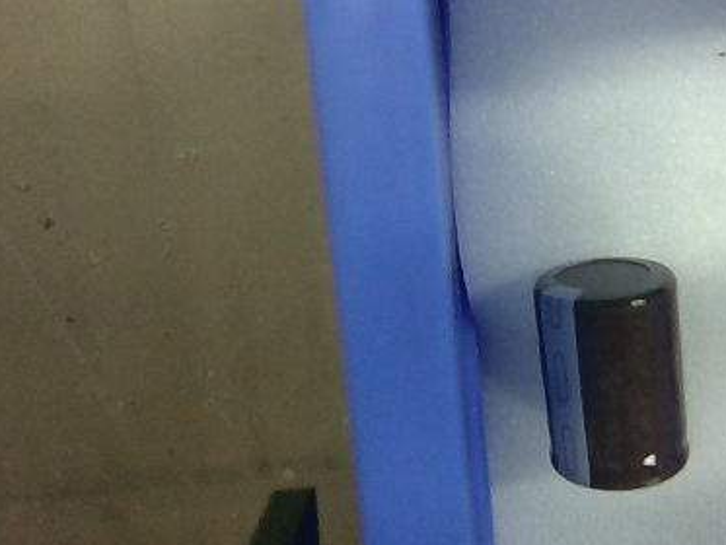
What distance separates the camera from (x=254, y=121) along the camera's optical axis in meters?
0.222

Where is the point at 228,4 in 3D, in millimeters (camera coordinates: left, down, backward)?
(32, -64, -214)

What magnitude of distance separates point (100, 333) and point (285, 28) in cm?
9.2

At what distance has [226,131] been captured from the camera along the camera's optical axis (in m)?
0.223

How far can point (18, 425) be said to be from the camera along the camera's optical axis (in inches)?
9.87

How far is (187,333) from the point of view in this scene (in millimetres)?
239

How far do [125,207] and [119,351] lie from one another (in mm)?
38

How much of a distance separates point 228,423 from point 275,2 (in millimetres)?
109

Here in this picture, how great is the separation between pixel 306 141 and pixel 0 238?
3.18 inches

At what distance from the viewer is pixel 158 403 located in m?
0.245

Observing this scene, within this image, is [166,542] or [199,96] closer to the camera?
[199,96]

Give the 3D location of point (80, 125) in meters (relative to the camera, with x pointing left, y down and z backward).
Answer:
(0.068, -0.036, -0.226)

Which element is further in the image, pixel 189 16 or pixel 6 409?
pixel 6 409

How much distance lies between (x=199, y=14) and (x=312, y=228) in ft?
0.191

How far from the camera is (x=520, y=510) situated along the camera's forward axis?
233 mm

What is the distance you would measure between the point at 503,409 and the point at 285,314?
60 millimetres

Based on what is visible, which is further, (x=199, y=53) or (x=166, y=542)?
(x=166, y=542)

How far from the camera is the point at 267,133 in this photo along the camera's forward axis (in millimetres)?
222

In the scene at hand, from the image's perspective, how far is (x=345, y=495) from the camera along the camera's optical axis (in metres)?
0.248

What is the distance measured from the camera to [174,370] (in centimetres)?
24.2

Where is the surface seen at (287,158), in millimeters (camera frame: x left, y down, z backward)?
(19, -28, -223)
